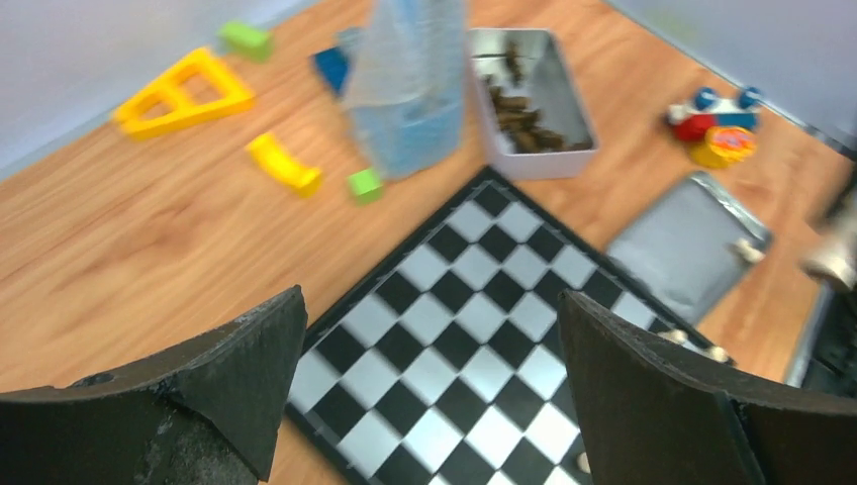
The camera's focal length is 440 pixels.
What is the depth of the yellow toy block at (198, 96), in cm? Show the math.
Actual size: about 11.8 cm
Edge pixels: (142, 139), (231, 72)
Apparent size = sqrt((231 - 142)^2 + (139 - 72)^2) = 111 px
Distance = focal length * actual size / apparent size = 440 * 11.8 / 111 = 46.8 cm
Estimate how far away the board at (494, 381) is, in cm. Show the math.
Actual size: about 23.7 cm
Edge pixels: (369, 273), (578, 454)
Apparent size = sqrt((578 - 369)^2 + (454 - 273)^2) = 276 px
Distance = focal length * actual size / apparent size = 440 * 23.7 / 276 = 37.8 cm
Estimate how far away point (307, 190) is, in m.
0.444
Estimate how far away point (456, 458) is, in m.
0.349
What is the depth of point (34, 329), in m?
0.364
